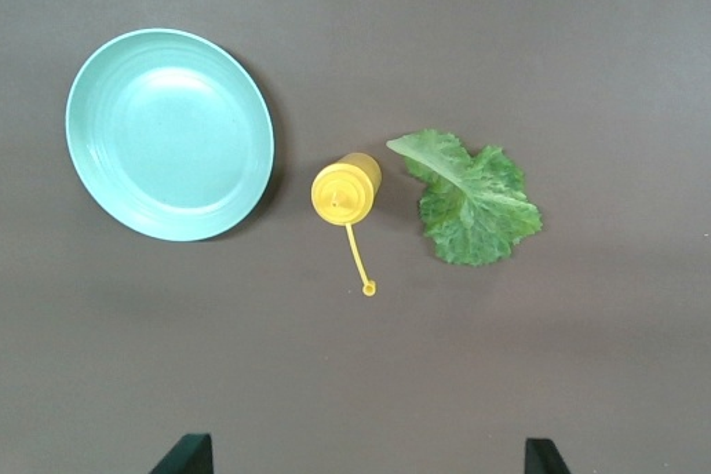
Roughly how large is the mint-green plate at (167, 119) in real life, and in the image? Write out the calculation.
Real span ≈ 19.9 cm
Opposite edges: (170, 29), (170, 239)
Span in the image = 239 - 29 = 210 px
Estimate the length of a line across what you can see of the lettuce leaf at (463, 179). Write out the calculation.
Real span ≈ 14.0 cm
Opposite edges: (444, 132), (497, 259)
Span in the image = sqrt((497 - 444)^2 + (259 - 132)^2) = 138 px
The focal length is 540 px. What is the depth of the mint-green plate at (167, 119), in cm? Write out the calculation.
Distance from the camera = focal length * real span / span in the image = 540 * 19.9 / 210 = 51.2 cm
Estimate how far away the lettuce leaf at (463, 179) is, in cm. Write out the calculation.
Distance from the camera = focal length * real span / span in the image = 540 * 14.0 / 138 = 54.8 cm
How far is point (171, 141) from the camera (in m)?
0.528
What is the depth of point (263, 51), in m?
0.509
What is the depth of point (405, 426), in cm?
61.7
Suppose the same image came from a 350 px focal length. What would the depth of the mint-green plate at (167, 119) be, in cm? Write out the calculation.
Distance from the camera = focal length * real span / span in the image = 350 * 19.9 / 210 = 33.2 cm
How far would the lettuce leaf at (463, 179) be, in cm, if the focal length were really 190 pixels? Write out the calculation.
Distance from the camera = focal length * real span / span in the image = 190 * 14.0 / 138 = 19.3 cm
